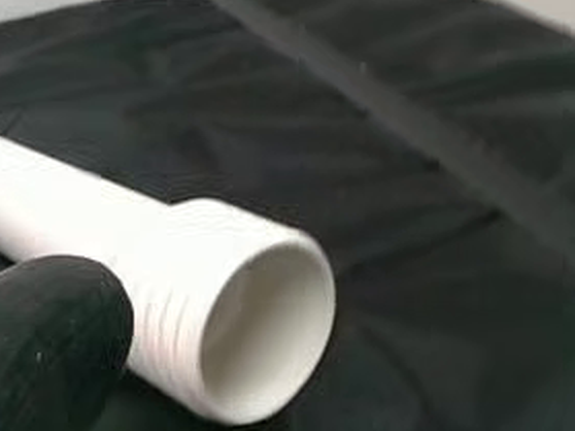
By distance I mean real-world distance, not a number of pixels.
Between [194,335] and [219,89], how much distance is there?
0.24 meters

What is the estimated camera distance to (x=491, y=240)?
0.28m

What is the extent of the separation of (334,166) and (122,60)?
16.0 centimetres

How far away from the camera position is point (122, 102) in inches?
15.53

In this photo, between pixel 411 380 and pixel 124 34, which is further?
pixel 124 34

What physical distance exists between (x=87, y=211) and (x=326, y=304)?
7.0 centimetres

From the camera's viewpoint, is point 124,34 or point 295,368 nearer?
point 295,368

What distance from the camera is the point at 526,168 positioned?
311 millimetres

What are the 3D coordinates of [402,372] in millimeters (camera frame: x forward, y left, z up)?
(233, -32, -44)

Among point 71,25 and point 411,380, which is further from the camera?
point 71,25

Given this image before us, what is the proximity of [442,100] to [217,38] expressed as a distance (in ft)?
0.46

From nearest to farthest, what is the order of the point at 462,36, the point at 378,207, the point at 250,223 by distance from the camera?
the point at 250,223, the point at 378,207, the point at 462,36

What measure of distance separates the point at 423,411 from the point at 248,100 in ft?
0.66

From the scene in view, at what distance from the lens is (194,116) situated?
37.6cm

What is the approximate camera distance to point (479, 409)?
222 mm

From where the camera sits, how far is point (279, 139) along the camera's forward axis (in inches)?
13.77

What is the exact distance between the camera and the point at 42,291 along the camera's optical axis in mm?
83

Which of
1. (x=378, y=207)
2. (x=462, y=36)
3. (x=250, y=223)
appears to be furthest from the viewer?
(x=462, y=36)

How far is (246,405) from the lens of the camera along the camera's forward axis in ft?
0.63

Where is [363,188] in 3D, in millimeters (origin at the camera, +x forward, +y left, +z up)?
(309, -28, 10)

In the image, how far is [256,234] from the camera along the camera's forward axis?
0.19m

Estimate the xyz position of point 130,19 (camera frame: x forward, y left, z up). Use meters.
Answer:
(0.470, 0.089, 0.111)

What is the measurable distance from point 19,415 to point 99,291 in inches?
0.84
